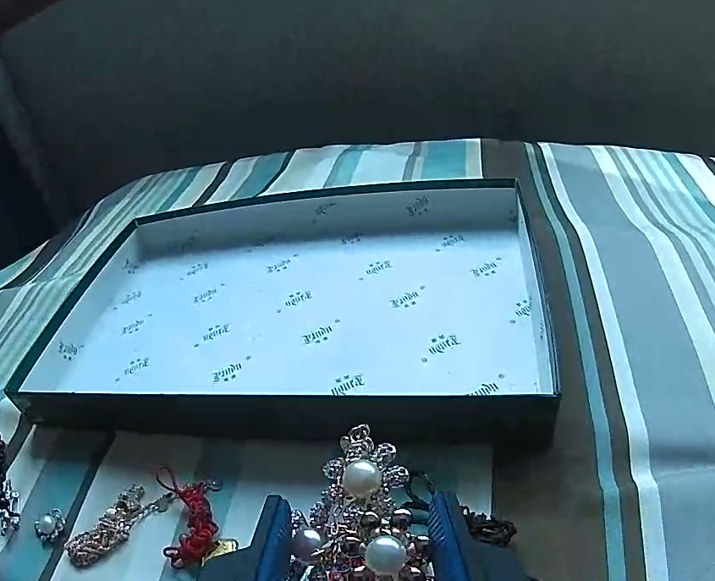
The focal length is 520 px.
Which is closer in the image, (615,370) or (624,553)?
(624,553)

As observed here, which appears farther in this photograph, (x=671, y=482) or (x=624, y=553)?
(x=671, y=482)

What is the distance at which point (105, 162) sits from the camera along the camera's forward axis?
0.927 meters

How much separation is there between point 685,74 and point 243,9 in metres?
0.698

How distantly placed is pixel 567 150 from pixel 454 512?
1.703ft

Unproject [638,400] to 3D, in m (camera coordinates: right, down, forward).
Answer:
(0.146, 0.052, 0.236)

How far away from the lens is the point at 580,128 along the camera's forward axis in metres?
0.760

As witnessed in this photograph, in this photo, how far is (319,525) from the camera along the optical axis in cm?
11.5

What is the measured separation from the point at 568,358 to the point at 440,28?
620 millimetres

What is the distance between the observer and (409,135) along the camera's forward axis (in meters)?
0.828

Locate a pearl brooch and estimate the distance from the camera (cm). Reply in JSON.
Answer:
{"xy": [369, 532], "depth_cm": 11.3}

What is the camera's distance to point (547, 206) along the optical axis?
427mm

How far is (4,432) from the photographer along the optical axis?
0.302 m

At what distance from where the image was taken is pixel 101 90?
2.720ft

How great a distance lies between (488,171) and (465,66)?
33.2 cm

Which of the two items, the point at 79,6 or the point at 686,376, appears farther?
the point at 79,6

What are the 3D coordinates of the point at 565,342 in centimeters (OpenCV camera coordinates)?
(11.9, 2.7, 27.8)

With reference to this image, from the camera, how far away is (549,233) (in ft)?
1.214
